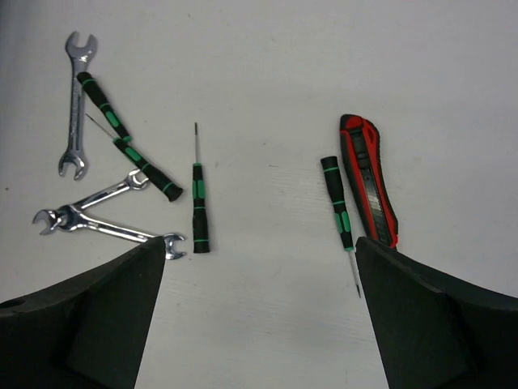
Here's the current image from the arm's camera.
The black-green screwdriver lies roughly 8 inches from the fingertips.
